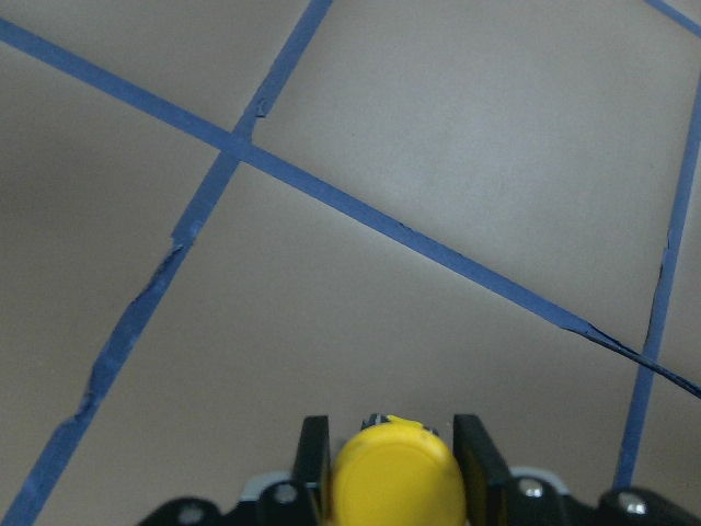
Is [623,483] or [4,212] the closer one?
[4,212]

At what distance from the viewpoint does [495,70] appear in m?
0.288

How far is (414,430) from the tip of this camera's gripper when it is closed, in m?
0.012

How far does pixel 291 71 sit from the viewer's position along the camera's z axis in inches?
9.96

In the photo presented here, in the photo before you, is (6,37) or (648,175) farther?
(648,175)

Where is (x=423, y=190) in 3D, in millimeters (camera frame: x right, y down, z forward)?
(36, -37, 257)

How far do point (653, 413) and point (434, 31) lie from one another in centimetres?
23.6

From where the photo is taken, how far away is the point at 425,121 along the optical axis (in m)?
0.267

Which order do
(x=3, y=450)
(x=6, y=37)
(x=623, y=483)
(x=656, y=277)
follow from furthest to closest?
(x=656, y=277), (x=623, y=483), (x=6, y=37), (x=3, y=450)

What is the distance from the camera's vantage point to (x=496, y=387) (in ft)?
0.798

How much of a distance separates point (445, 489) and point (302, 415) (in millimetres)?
87

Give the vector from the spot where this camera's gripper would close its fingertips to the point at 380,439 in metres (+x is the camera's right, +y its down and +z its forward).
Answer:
(-0.004, -0.005, -0.010)

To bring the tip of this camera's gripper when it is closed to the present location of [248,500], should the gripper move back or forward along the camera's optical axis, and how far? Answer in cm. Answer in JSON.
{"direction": "back", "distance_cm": 4.5}

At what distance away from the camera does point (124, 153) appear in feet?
0.726

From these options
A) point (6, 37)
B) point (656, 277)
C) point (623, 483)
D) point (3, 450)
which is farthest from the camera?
point (656, 277)

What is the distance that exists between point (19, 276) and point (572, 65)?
30.9cm

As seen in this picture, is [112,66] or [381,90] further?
[381,90]

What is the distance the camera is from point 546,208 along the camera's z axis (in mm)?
275

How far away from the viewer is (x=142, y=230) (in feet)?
0.709

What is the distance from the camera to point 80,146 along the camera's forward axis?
0.712 feet

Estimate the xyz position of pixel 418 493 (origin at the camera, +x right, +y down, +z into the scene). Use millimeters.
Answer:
(19, 65, 143)

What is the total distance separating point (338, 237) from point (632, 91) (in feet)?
0.708

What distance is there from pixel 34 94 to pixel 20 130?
0.018m

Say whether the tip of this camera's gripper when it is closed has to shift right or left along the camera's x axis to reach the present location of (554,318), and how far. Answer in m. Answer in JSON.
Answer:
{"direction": "right", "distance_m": 0.092}

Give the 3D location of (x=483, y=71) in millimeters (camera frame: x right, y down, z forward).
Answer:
(73, -107, 285)

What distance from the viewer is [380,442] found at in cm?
15.0

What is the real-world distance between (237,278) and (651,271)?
0.227 m
